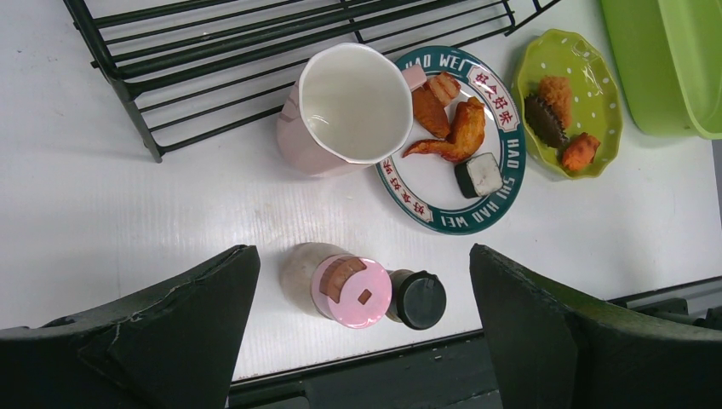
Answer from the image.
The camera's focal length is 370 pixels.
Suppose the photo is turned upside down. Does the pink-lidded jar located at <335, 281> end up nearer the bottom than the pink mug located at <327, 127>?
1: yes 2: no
2
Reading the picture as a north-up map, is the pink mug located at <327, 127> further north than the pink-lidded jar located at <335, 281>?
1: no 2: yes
2
